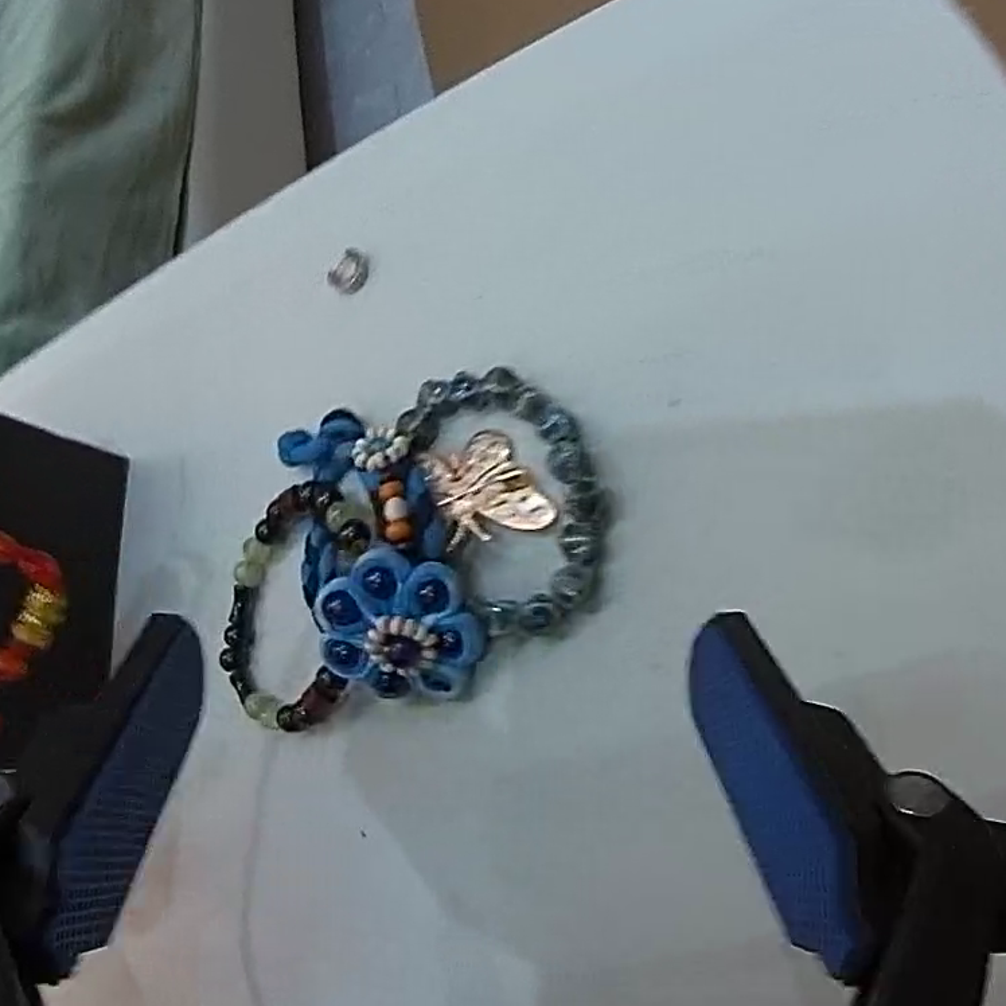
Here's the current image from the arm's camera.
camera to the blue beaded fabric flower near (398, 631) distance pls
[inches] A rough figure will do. 7 in.
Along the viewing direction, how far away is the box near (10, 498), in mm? 242 mm.
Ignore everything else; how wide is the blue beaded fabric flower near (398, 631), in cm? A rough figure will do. 4 cm.
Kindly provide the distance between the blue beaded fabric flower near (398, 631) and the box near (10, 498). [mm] 146 mm.
